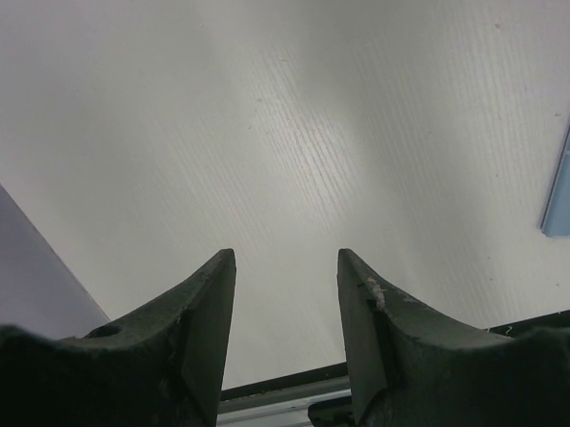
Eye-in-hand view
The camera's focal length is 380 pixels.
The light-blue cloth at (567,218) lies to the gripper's right.
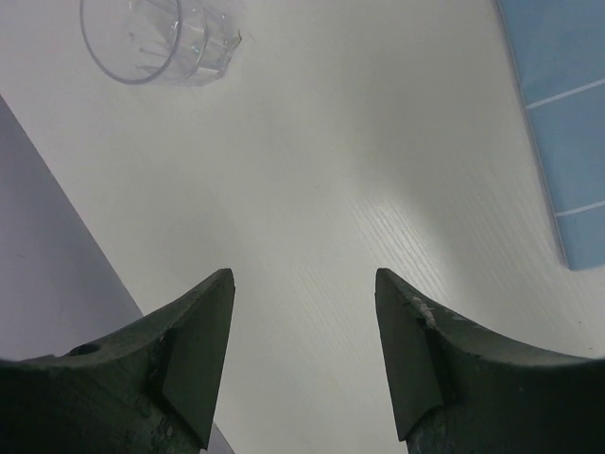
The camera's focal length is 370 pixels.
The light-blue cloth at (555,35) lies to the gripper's right.
